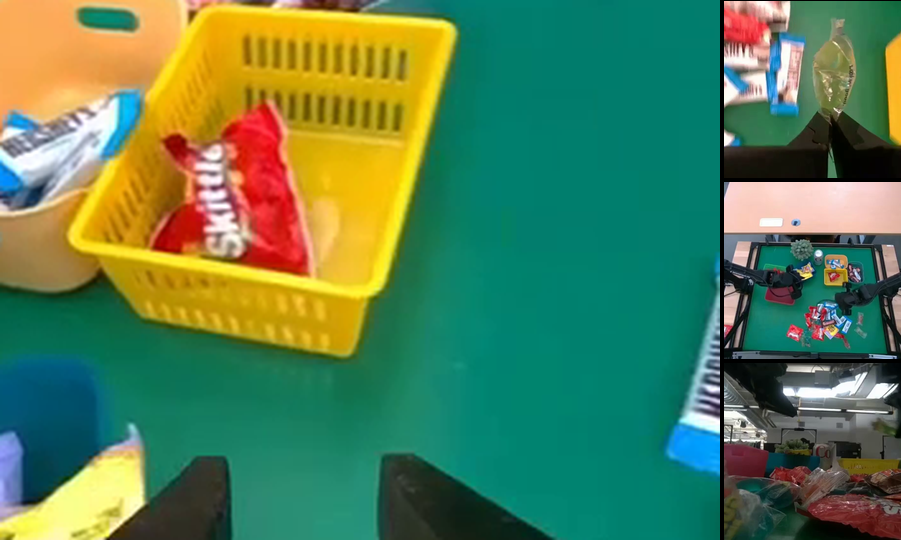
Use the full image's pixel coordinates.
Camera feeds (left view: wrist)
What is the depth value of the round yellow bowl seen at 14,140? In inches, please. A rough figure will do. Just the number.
14
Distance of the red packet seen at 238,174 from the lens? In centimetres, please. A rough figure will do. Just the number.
34
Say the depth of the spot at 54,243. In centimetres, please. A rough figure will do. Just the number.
31
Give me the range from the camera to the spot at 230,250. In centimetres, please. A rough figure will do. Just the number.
33
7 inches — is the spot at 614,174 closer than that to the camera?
no
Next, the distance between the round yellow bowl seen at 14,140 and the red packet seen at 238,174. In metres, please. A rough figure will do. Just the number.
0.11
